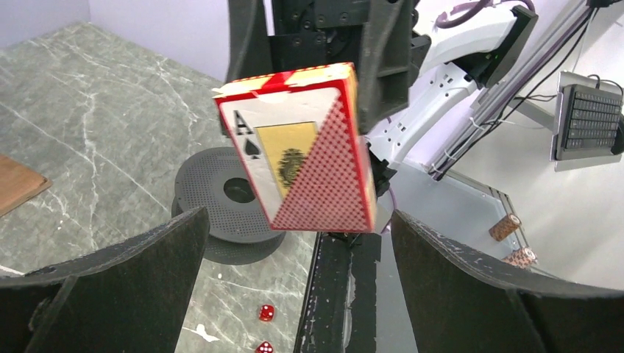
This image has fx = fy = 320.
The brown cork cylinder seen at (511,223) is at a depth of 78.8 cm.
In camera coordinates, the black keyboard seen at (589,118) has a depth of 65.8 cm.
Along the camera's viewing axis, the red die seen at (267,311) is 44.6 cm out.
